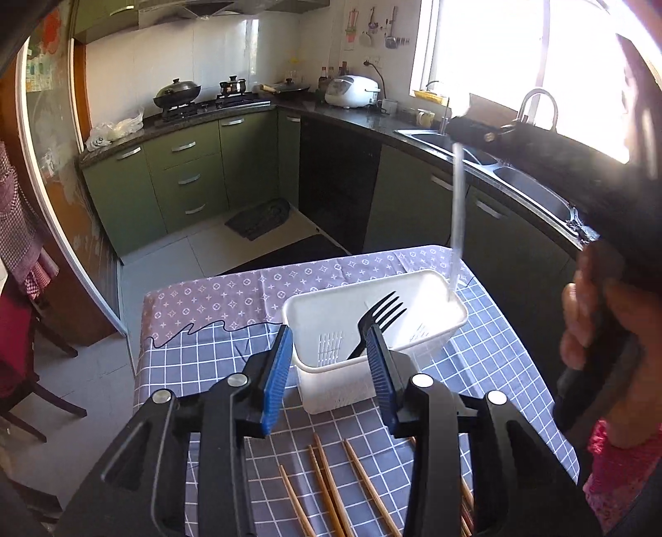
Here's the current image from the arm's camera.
<question>is the point at 519,362 nearer to camera compared to the point at 134,121
Answer yes or no.</question>
<answer>yes</answer>
<question>Is the point at 528,249 more in the foreground than the point at 253,164? Answer yes or no.</question>
<answer>yes</answer>
<question>Which object lies further away from the lens, the point at 158,306 or the point at 284,201?</question>
<answer>the point at 284,201</answer>
<question>Depth of the point at 420,354 from the viewer? A rough figure will do.</question>
<answer>8 inches</answer>
<question>Compute the norm of the vector from the point at 519,362 to the point at 158,306. A rough figure will do.</question>
<answer>24 inches</answer>
<question>Find the distance between the point at 420,354 and the point at 134,121. A rough figure will do.</question>
<answer>71 inches</answer>
